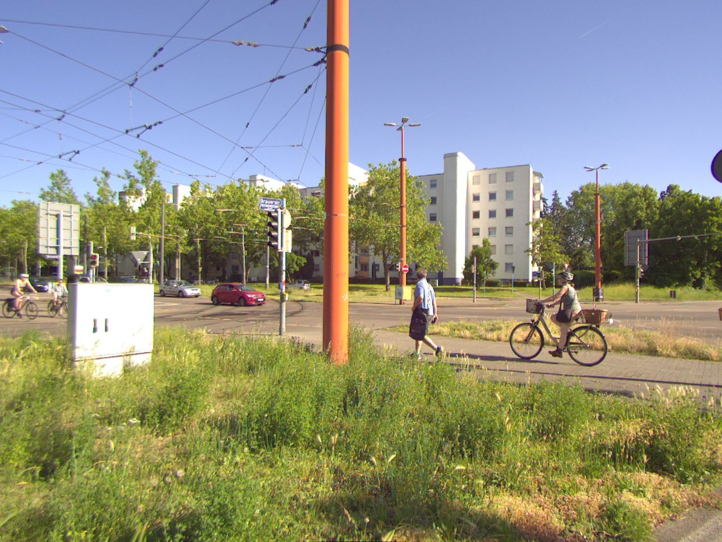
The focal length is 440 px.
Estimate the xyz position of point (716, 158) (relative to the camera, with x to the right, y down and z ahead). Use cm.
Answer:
(548, -166, 688)

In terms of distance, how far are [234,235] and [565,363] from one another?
63.4 meters

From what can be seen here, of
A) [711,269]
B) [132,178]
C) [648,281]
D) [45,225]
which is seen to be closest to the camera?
[45,225]

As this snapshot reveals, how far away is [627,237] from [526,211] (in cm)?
2800

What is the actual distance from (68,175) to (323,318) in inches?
2441

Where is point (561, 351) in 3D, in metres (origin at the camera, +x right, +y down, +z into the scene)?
(3.79, 1.46, 8.39)

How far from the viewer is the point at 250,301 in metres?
29.9

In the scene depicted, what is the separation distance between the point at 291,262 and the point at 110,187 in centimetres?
2941

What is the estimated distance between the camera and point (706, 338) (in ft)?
37.8

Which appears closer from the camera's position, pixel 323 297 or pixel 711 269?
pixel 323 297

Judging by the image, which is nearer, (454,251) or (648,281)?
(648,281)

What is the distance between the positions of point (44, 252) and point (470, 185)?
199 ft

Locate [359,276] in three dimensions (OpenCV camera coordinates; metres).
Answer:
(-0.28, 0.84, 77.40)

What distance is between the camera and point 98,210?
51426 millimetres

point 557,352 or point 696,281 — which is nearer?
point 557,352

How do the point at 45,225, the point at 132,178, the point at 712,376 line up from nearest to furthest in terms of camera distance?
the point at 712,376, the point at 45,225, the point at 132,178

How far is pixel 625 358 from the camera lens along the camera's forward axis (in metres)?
8.50

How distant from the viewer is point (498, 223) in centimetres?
7142

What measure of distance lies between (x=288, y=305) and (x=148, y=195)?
25906mm

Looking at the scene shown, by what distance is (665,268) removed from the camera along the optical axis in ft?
189

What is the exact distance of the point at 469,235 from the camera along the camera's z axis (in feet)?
241

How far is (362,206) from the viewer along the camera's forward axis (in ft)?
182

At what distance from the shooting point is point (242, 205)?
53537 mm
